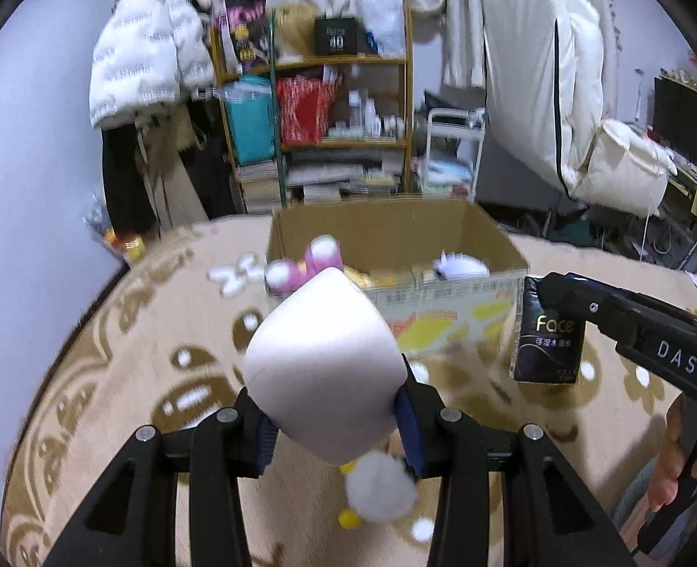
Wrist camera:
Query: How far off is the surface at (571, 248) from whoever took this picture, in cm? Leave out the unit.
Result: 46.4
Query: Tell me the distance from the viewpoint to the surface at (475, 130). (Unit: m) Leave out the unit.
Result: 0.734
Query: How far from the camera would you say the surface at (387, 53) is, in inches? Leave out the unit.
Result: 28.7
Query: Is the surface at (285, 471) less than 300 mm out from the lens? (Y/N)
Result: Y
